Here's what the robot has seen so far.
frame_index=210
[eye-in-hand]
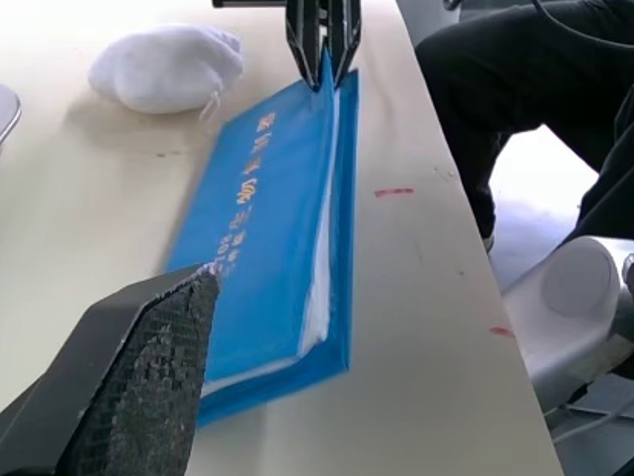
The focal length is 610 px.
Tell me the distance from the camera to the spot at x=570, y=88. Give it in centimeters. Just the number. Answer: 86.1
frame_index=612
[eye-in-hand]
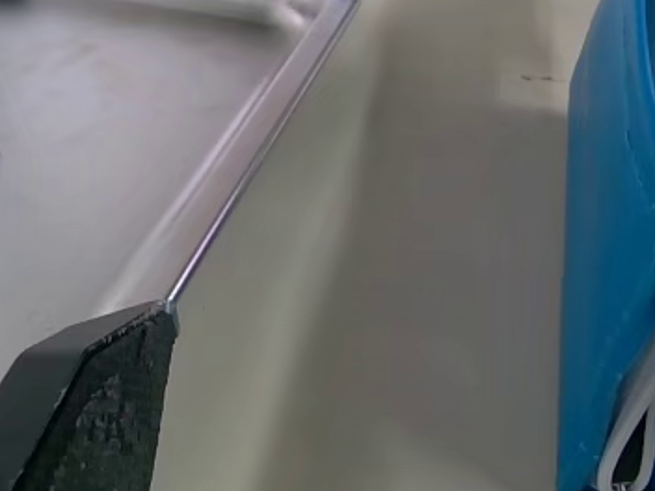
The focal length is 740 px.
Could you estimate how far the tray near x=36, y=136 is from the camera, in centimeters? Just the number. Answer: 27.1
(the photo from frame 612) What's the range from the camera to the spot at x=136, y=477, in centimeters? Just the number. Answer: 8.5
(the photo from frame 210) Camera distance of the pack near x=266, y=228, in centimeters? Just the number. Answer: 22.6
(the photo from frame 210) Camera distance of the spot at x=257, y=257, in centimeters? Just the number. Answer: 21.4
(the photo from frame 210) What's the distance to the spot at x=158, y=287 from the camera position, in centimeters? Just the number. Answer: 8.4
